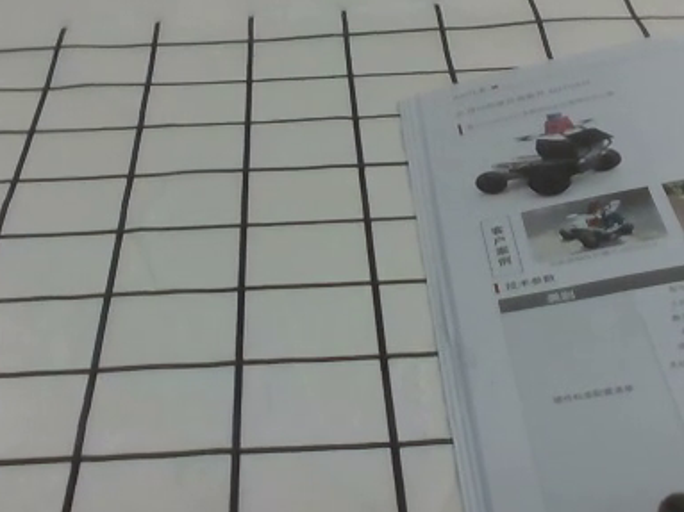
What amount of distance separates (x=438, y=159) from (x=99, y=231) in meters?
0.144

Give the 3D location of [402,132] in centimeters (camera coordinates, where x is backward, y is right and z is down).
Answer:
(-48.5, 2.7, -5.5)

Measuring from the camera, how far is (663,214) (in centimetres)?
39.8

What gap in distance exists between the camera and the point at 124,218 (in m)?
0.444

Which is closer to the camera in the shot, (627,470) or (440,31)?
(627,470)

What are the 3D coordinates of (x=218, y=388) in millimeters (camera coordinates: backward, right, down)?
(-359, -41, 44)

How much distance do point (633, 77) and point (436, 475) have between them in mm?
233

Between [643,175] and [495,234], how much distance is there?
0.205ft

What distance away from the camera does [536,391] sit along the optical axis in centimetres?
34.0

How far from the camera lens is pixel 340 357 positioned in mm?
368

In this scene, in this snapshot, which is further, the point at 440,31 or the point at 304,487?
the point at 440,31

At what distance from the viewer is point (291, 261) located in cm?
41.5

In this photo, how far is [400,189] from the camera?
0.450 m

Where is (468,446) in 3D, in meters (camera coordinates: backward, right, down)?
(-0.331, 0.039, 0.059)

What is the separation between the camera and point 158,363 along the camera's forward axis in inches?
14.59

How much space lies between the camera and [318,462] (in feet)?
1.083

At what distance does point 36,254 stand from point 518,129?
0.681 ft

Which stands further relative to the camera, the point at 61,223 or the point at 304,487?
the point at 61,223

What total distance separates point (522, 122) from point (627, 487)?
20.6cm

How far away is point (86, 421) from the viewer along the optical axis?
35.0cm

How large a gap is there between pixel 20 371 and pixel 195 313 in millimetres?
65
